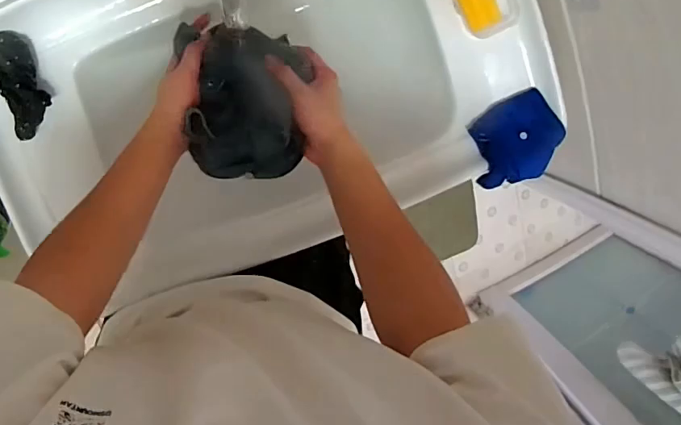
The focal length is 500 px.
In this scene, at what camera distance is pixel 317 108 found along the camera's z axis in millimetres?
527

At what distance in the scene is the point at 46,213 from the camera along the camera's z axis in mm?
609

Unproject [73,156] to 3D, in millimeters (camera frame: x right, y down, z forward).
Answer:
(-358, -67, 603)

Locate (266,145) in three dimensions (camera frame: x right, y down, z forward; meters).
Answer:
(-0.078, -0.071, 0.518)

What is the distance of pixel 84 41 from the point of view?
552 millimetres

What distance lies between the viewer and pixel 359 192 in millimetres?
511

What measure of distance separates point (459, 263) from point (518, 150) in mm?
1097

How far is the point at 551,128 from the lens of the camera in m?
0.697

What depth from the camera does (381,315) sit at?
0.493 meters

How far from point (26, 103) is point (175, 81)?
207mm

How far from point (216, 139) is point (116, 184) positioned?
11.5 centimetres

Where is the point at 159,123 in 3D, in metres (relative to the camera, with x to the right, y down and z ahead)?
(-0.195, -0.094, 0.507)

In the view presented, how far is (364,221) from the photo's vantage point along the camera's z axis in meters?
0.500

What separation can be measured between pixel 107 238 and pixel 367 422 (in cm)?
29.5

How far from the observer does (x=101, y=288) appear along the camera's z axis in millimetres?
427

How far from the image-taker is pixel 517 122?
0.691 m
